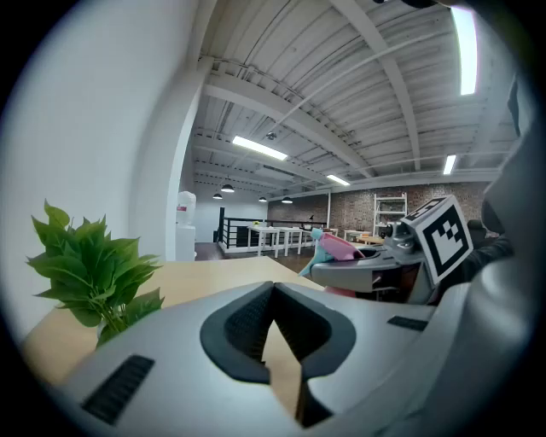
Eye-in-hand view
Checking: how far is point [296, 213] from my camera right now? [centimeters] 510.0 cm.
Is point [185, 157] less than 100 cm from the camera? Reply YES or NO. NO.
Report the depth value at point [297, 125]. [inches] 75.6 in.
